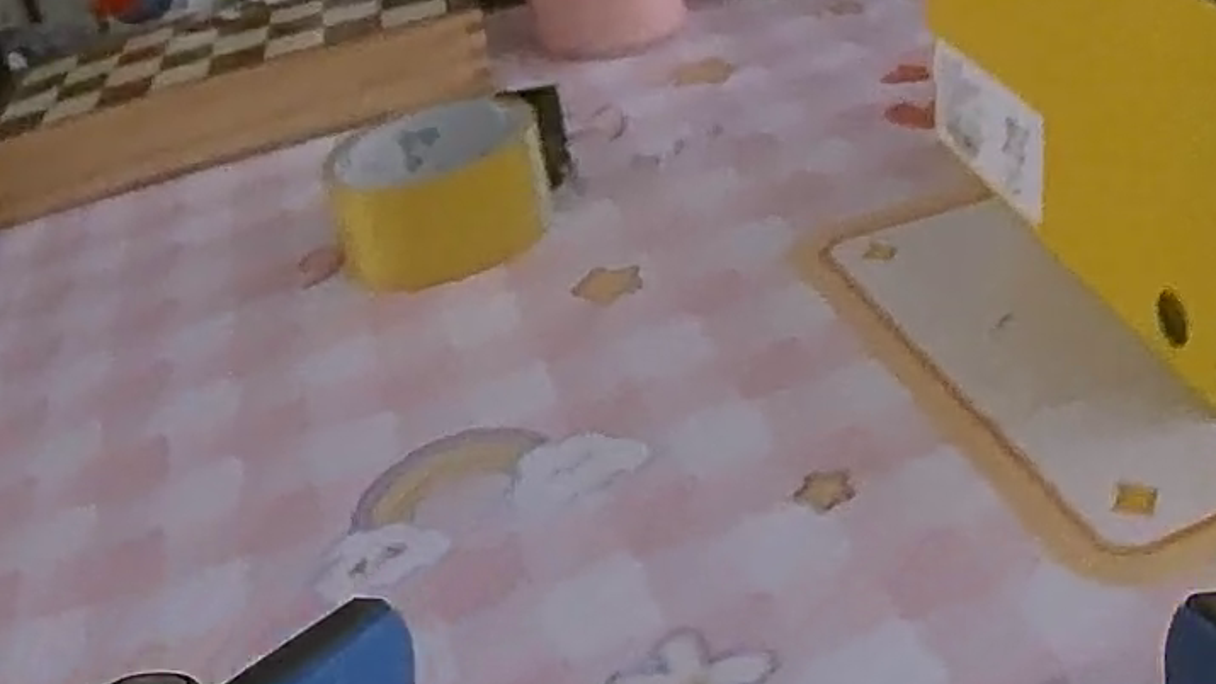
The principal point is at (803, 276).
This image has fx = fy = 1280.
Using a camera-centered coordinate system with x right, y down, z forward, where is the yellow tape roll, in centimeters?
(-13.2, -4.0, 45.3)
